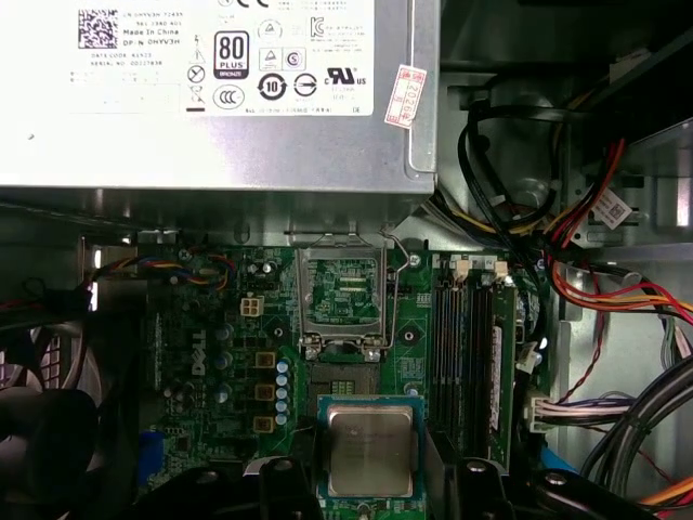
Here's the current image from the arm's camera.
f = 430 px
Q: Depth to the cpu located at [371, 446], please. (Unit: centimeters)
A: About 15.1 cm
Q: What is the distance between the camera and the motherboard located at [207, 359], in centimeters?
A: About 24.8 cm
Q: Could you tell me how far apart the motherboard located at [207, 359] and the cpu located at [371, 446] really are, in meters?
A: About 0.133 m
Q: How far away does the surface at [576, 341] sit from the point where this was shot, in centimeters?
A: About 25.4 cm
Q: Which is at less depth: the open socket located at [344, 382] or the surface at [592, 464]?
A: The surface at [592, 464]
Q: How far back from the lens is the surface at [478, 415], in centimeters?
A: About 23.9 cm
